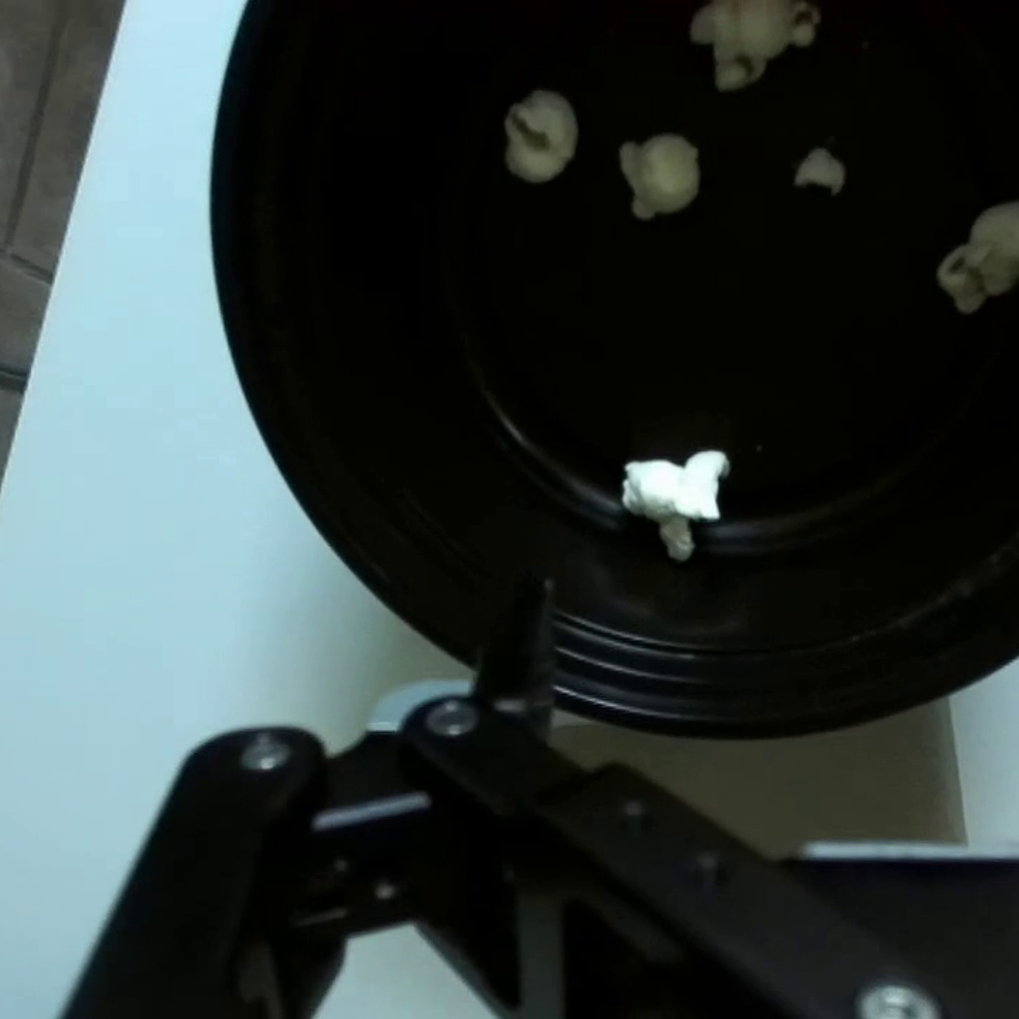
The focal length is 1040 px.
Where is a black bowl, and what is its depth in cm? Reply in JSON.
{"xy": [497, 341], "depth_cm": 23.9}
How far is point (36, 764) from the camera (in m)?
0.31
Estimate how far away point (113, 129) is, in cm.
24.4
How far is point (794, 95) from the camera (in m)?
0.21
